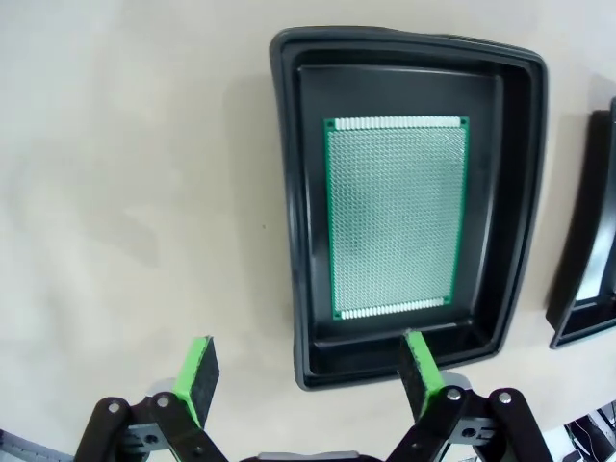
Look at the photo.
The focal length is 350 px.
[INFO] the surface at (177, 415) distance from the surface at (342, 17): 18 cm
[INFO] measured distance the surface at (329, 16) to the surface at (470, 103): 9 cm
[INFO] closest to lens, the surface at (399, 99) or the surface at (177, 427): The surface at (177, 427)
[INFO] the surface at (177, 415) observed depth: 9 cm
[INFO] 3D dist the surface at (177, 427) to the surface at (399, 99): 17 cm
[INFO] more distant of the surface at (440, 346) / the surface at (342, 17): The surface at (440, 346)
